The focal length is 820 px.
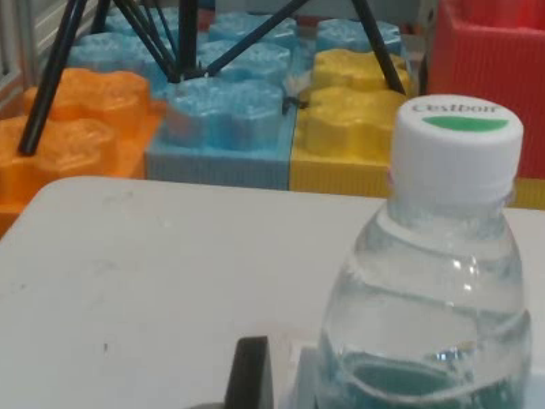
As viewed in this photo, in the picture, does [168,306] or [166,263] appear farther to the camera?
[166,263]

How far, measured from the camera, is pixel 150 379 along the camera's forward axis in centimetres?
39.8

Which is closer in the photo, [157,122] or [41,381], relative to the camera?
[41,381]

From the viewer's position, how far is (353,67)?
1008mm

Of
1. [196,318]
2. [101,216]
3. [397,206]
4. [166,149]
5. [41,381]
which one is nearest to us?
[397,206]

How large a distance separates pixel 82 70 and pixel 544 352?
2.191ft

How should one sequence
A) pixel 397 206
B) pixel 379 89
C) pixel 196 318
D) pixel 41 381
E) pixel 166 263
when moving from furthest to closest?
1. pixel 379 89
2. pixel 166 263
3. pixel 196 318
4. pixel 41 381
5. pixel 397 206

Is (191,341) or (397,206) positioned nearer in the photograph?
(397,206)

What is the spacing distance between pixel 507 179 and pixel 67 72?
31.37 inches

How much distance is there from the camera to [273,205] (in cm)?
55.9

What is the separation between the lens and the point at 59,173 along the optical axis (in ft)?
2.384

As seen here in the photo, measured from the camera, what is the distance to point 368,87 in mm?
971

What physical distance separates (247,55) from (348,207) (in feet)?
1.667

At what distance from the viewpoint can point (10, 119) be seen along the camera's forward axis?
0.872m

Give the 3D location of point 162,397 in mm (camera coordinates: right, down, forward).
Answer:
(-51, 90, 388)

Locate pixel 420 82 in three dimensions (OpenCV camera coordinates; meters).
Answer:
(0.180, -0.149, 0.999)

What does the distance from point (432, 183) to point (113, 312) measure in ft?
0.923

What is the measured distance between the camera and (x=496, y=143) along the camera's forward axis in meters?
0.195

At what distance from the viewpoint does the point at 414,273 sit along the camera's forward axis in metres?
0.208

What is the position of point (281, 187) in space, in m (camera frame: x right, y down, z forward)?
(0.009, -0.018, 0.861)

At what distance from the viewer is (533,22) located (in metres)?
0.787

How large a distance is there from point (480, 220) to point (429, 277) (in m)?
0.019

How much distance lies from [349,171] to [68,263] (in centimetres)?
42.0
